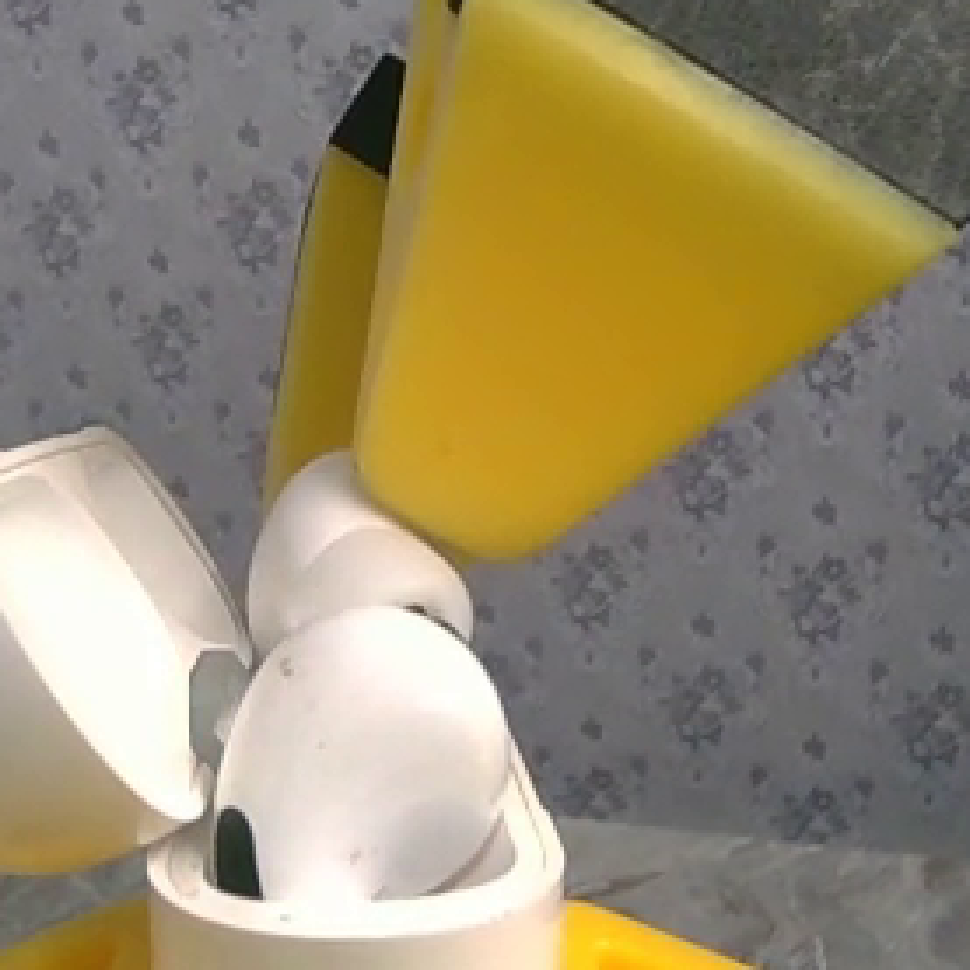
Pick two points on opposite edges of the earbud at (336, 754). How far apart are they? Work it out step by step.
True size ~ 1.5 cm
Opposite edges: (222, 754), (509, 754)
Size in the image = 509 - 222 = 287 px
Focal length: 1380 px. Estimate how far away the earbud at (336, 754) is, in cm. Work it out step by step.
Depth = focal length * true size / size in the image = 1380 * 1.5 / 287 = 7.2 cm
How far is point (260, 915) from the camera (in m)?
0.063
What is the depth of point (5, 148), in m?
0.756
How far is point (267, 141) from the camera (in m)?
0.711
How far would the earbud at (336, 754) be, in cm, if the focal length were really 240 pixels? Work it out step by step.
Depth = focal length * true size / size in the image = 240 * 1.5 / 287 = 1.3 cm
